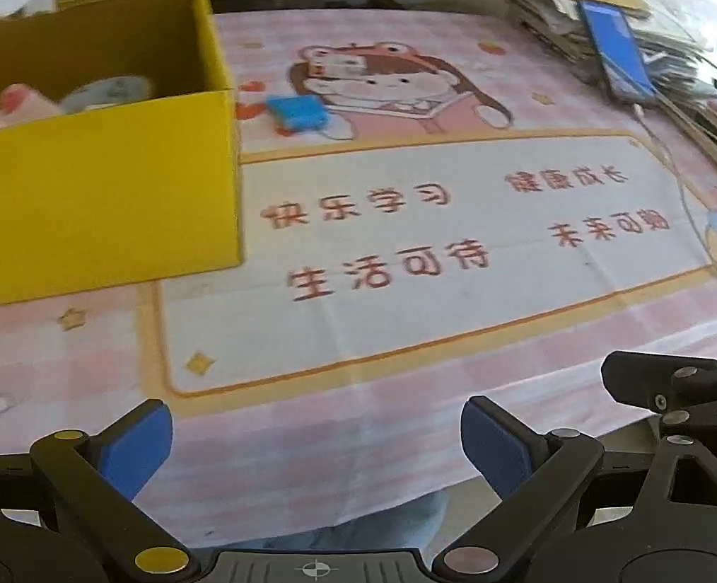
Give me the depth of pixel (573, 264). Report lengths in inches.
The depth is 14.0 inches.
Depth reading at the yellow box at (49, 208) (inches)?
9.3 inches or so.
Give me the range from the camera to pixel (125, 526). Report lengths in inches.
It's about 2.5 inches away.
